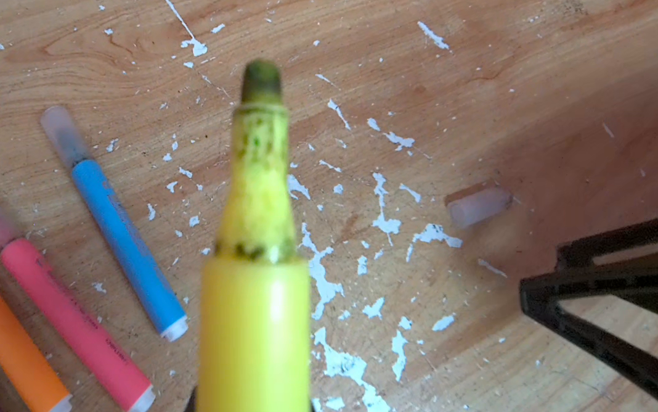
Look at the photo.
Comparing pixel [159, 155] with the yellow pen at [253, 356], the nearer to the camera is the yellow pen at [253, 356].
The depth of pixel [429, 145] exceeds that of pixel [275, 374] by 9.4 inches.
The actual distance between the yellow pen at [253, 356] and pixel [143, 120] is close to 8.5 inches.
The camera sees pixel [370, 59] at a depth of 11.7 inches.
In terms of distance to the camera, between pixel [161, 94] and pixel [371, 88] the larger belongs to pixel [371, 88].
Measured point to point, pixel [371, 88] and pixel [275, 374] are 10.2 inches apart.
The 3D distance between pixel [161, 94] and pixel [159, 155] comes to 1.5 inches.
The estimated distance from pixel [429, 145] to pixel [370, 59] is 2.7 inches.
